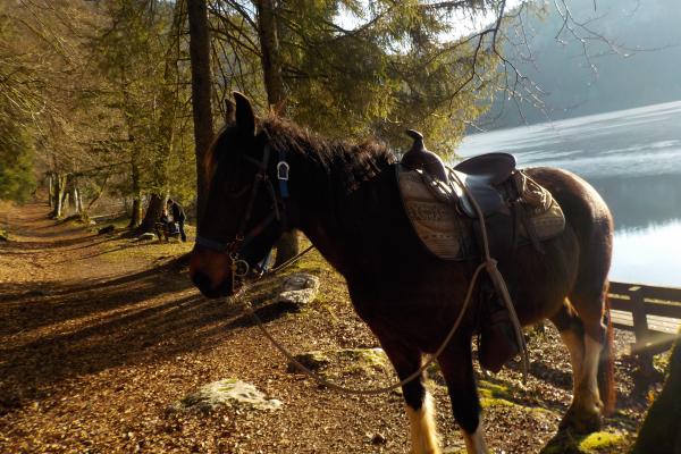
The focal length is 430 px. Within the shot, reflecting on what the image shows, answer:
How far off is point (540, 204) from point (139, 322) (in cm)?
703

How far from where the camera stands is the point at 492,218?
2.60 metres

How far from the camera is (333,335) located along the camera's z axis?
6500mm

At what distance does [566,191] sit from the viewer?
333 cm

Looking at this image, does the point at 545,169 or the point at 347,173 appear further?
the point at 545,169

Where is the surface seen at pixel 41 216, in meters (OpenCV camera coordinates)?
(-27.19, -0.98, 39.31)

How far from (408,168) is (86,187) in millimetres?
28076

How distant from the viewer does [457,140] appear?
1057 cm

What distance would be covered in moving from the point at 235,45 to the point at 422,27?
440cm

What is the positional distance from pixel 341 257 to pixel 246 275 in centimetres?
50

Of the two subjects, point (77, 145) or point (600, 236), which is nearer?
point (600, 236)

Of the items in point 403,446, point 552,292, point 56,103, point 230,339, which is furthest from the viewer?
point 56,103

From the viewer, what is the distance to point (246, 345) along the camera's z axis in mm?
6188

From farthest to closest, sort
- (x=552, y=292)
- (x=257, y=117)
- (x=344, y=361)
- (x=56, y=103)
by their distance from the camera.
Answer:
(x=56, y=103)
(x=344, y=361)
(x=552, y=292)
(x=257, y=117)

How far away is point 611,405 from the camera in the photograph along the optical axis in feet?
11.7

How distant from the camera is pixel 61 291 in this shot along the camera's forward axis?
10172 millimetres

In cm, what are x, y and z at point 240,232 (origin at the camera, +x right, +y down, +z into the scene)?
(-49, 3, 212)

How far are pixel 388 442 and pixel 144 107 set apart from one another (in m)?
12.7

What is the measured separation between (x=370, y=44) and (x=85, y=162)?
22.1 ft

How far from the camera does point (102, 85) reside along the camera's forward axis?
361 inches

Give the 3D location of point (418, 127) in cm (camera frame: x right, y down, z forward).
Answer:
(168, -214, 932)

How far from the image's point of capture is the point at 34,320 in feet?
25.2

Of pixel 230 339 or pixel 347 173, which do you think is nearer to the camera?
pixel 347 173
